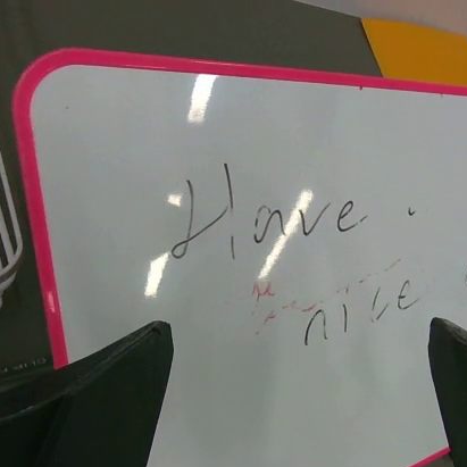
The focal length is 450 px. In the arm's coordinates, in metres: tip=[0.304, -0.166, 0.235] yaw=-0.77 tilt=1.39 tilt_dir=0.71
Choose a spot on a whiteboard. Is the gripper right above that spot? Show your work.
Whiteboard: pixel (293, 216)
Spot straight below the gripper: (206, 397)
Offset right in the image ≈ 0.022 m
Offset up in the image ≈ 0.087 m
Image right, in the arm's axes = (cos(yaw), sin(yaw)) = (cos(-0.77), sin(-0.77)) = (0.718, -0.696)
Image up, in the arm's axes = (-sin(yaw), cos(yaw)) = (0.696, 0.718)
Move = offset right * image right + offset up * image up = 0.022 * (0.718, -0.696) + 0.087 * (0.696, 0.718) = (0.076, 0.047) m
Target = tip + move = (0.304, -0.166) + (0.076, 0.047) = (0.380, -0.119) m
Length of the move = sqrt(0.076^2 + 0.047^2) = 0.089 m
Lined up (within 0.02 m)? 0.089 >= 0.02, so no
